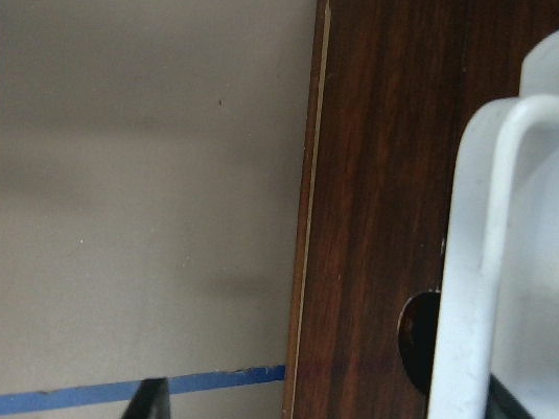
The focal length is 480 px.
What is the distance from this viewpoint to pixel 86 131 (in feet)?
0.752

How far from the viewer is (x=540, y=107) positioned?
0.123m

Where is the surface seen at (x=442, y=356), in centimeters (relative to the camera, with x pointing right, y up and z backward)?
(4.3, -3.9, -12.7)

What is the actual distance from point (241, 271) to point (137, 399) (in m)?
0.144

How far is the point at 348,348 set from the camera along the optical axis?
9.15 inches

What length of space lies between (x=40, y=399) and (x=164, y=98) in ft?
0.521

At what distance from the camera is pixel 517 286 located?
0.141 metres

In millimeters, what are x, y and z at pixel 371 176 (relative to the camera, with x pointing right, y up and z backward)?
(42, 15, -221)

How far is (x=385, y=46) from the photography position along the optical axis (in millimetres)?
216

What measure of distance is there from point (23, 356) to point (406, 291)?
0.588 ft

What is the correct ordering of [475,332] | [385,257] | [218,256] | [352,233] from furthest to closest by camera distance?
[218,256] > [352,233] > [385,257] > [475,332]

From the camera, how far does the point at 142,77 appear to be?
23.8cm

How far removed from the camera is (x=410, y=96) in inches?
7.86

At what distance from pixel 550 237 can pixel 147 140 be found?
0.183 metres

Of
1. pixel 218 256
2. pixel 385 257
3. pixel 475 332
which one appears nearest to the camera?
pixel 475 332

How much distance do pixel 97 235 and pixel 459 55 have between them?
0.590 ft

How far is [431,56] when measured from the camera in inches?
7.43

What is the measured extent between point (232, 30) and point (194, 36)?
0.021 meters

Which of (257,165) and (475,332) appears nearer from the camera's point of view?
(475,332)

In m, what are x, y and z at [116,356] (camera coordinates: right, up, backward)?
(-0.083, -0.075, -0.247)

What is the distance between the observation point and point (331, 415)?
9.59 inches

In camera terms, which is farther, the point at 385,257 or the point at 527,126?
the point at 385,257
